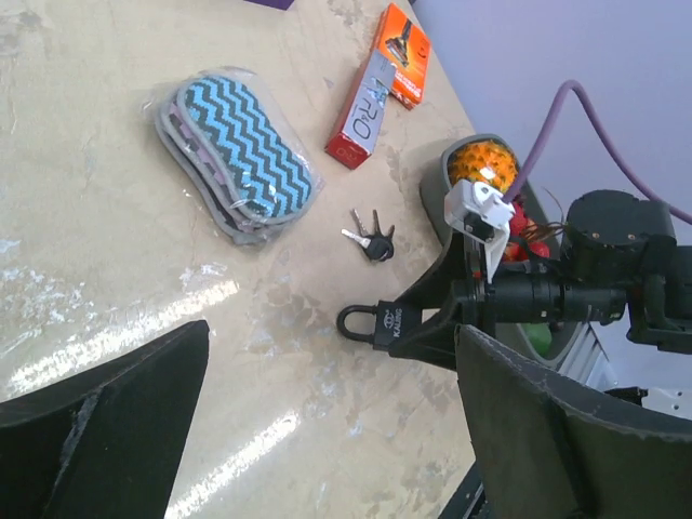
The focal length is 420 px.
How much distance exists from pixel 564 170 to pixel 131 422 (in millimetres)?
840

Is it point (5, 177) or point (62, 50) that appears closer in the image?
point (5, 177)

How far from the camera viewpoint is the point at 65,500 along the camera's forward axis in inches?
2.92

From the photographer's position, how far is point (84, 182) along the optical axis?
33.5 cm

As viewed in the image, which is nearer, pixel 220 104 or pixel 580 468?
pixel 580 468

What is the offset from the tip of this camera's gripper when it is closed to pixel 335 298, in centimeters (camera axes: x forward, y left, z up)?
(31.3, 1.1, -1.5)

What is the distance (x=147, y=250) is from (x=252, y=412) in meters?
0.164

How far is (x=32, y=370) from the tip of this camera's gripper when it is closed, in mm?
247

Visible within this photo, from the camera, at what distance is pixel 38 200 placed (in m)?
0.310

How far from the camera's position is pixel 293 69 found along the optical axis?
0.534 metres

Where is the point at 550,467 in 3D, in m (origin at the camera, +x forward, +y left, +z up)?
(0.078, -0.037, -0.038)

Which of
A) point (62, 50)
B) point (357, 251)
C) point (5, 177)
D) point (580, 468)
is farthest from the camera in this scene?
point (357, 251)

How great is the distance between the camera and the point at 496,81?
801 mm

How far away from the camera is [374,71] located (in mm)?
569

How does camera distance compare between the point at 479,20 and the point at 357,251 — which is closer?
the point at 357,251

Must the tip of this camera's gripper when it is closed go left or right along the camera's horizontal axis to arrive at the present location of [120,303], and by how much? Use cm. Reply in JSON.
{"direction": "left", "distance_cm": 17.2}

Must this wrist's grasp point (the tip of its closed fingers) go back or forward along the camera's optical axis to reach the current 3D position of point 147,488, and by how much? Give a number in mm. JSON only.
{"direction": "back", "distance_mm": 44}

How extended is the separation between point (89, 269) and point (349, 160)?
1.034 feet

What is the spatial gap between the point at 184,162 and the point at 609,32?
692 millimetres

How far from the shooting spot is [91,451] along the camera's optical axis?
0.081 metres

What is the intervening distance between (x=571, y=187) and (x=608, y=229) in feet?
1.781

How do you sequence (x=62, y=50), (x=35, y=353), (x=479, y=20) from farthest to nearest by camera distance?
(x=479, y=20)
(x=62, y=50)
(x=35, y=353)

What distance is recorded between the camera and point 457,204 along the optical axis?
12.76 inches

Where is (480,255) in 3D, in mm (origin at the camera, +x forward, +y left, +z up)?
(349, -106, 6)

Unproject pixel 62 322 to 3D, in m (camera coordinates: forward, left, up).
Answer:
(0.296, 0.206, -0.042)

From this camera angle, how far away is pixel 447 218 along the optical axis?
0.336 m

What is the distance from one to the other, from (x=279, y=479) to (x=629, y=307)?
330 millimetres
